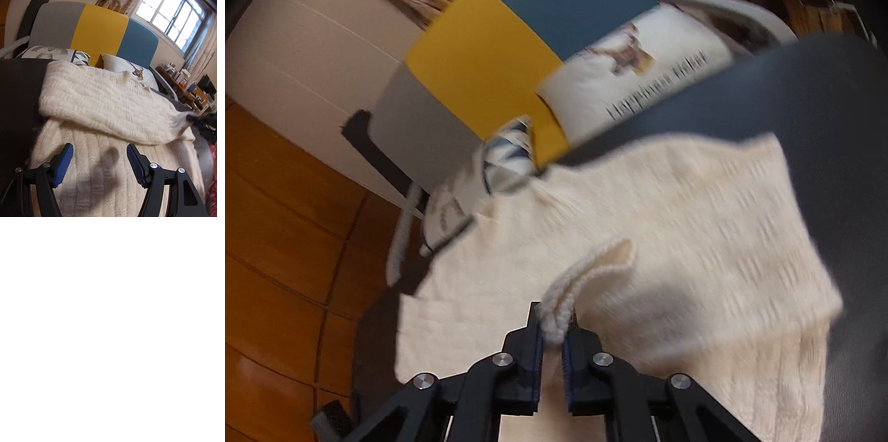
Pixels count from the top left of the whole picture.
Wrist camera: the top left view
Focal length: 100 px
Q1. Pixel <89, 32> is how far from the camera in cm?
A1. ~61.3 centimetres

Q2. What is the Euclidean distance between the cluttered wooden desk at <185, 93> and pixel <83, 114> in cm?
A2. ~126.3 centimetres

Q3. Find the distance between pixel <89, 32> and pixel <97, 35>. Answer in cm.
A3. ~6.0 centimetres

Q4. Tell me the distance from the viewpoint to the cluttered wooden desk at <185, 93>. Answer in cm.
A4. ~94.7 centimetres

